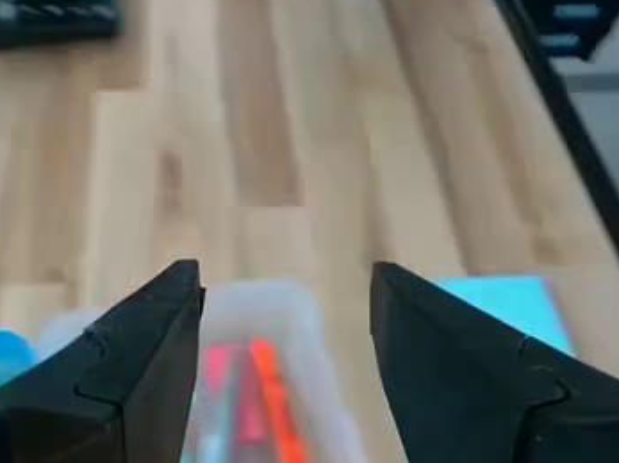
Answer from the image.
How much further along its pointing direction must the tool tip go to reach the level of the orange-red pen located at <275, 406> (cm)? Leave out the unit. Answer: 13.4
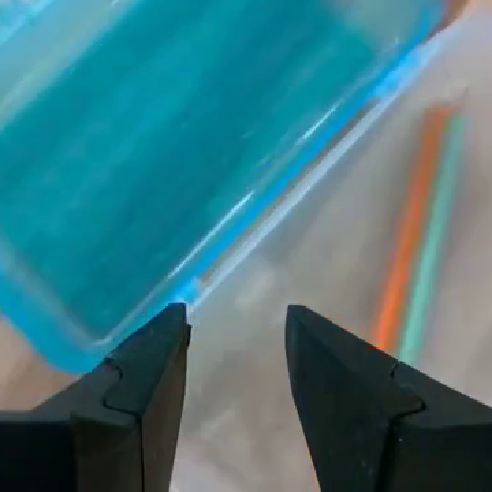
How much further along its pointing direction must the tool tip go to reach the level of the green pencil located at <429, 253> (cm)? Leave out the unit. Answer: 9.6
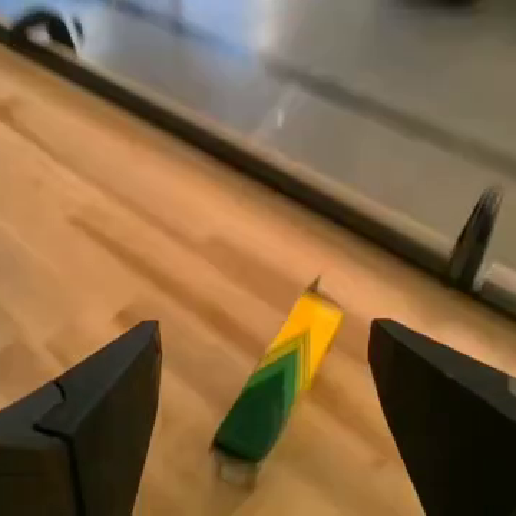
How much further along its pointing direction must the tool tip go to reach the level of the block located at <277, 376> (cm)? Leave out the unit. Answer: 12.1
